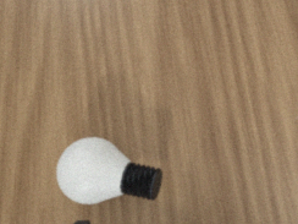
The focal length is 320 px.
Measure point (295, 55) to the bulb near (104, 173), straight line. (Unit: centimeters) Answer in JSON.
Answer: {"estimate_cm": 19.9}
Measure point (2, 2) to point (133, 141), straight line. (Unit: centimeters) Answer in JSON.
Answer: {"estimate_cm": 24.1}
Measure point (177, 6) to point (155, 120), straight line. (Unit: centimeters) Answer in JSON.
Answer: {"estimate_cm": 12.5}
